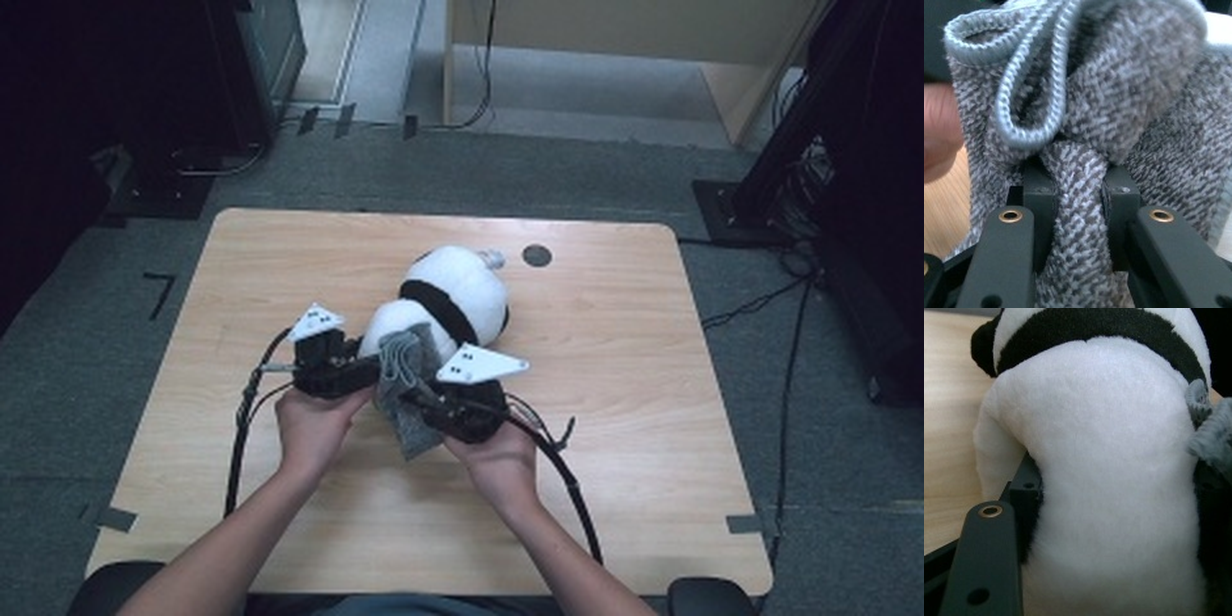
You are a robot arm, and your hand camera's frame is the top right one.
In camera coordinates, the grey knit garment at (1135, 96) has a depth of 8.5 centimeters.
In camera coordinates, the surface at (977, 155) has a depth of 8.7 centimeters.
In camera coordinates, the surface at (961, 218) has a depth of 22.0 centimeters.
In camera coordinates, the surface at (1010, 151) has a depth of 8.2 centimeters.
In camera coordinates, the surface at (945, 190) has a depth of 24.1 centimeters.
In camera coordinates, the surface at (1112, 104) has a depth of 8.7 centimeters.
